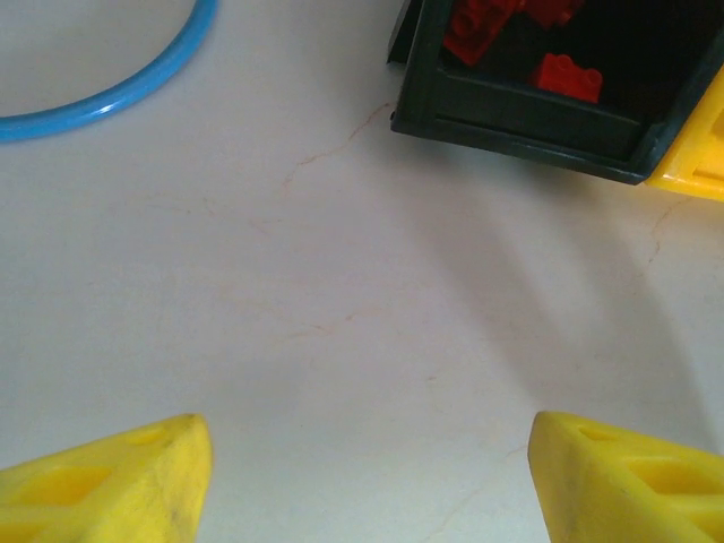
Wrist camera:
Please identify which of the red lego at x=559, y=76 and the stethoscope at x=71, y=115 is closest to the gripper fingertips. stethoscope
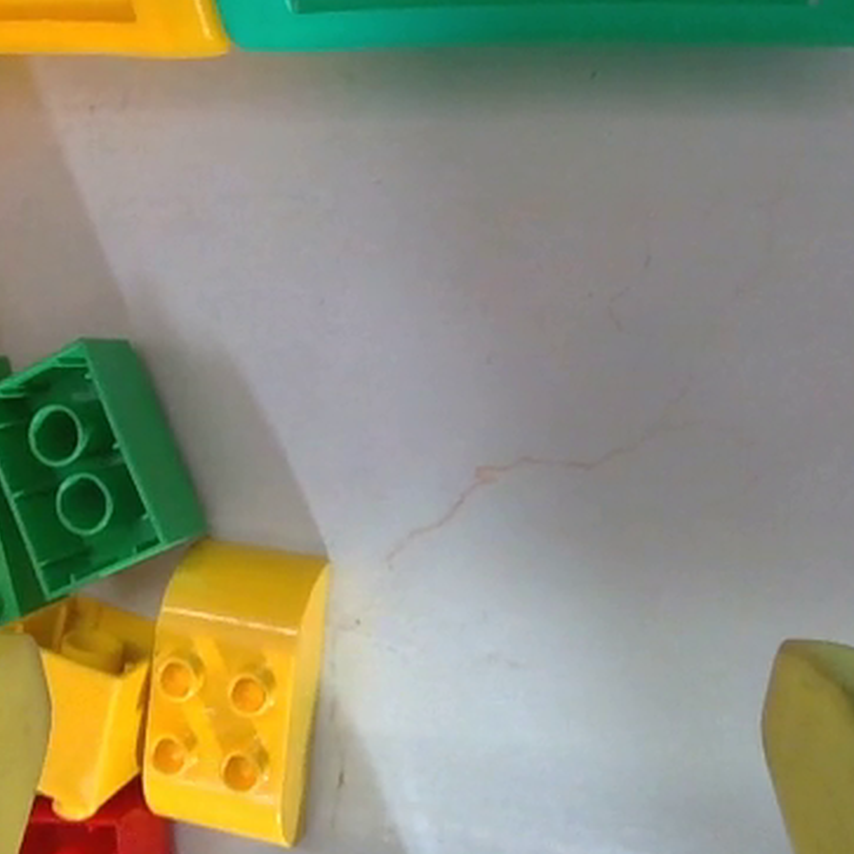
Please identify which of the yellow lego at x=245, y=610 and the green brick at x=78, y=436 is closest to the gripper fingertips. yellow lego
